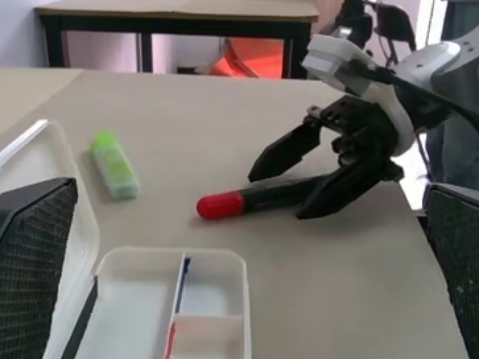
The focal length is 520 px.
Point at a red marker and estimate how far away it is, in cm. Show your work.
Location: (273, 197)
Endpoints: (197, 210), (311, 189)
Apparent size = √((311 − 197)² + (210 − 189)²) = 116 px
Real size ≈ 8.8 cm
Distance from the camera = focal length × real size / apparent size = 520 × 8.8 / 116 = 39.4 cm
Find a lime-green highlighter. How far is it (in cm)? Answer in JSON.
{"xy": [106, 151], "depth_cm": 44.4}
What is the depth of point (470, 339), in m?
0.087
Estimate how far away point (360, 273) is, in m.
0.319
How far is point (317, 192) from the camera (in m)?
0.374
